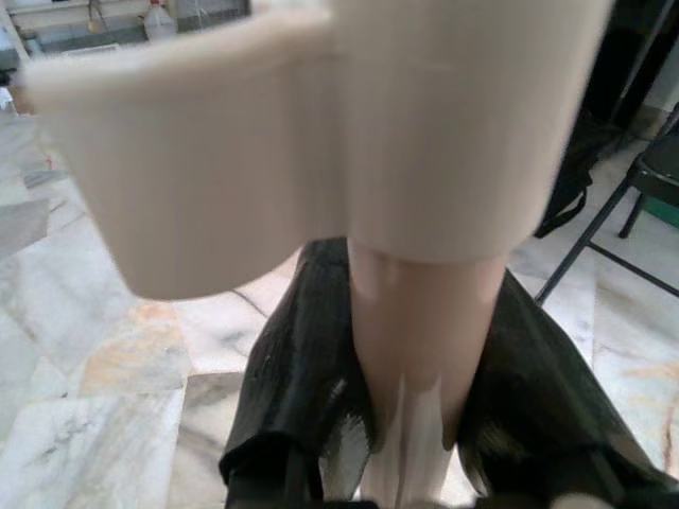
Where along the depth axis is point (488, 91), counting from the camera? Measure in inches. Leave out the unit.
2.1
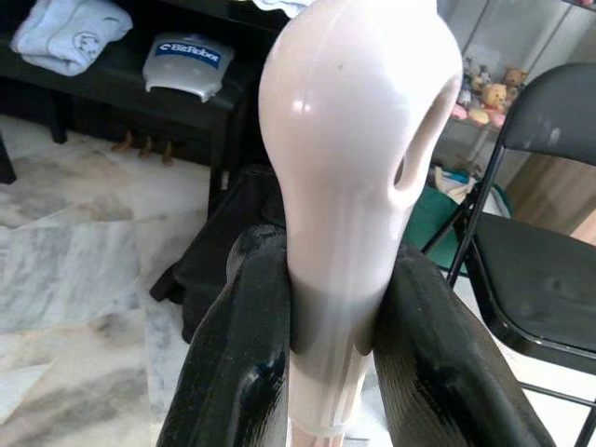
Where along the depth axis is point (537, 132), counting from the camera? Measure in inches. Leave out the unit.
29.0
